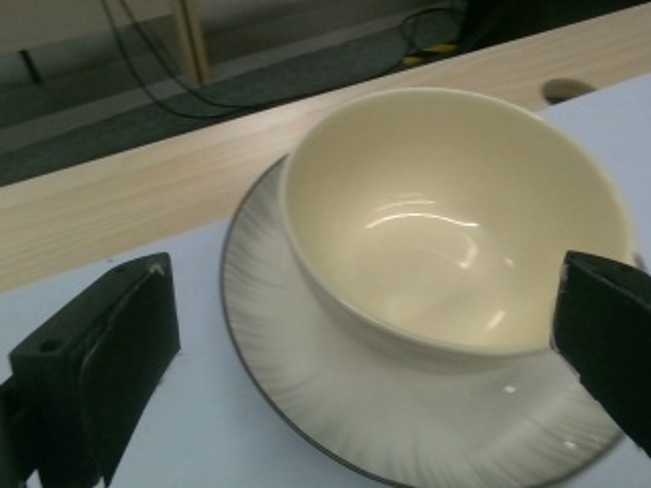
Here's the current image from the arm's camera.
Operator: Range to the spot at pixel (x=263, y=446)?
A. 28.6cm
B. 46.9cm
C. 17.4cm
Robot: C
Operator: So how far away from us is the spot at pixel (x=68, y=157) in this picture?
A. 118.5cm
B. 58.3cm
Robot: A
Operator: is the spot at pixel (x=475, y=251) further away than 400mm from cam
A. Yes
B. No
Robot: B
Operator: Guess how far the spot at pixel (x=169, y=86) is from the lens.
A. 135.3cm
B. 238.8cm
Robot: A
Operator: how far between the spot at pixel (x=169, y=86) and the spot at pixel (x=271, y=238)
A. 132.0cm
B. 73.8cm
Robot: A
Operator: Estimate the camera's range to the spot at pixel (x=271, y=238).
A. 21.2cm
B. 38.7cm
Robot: A
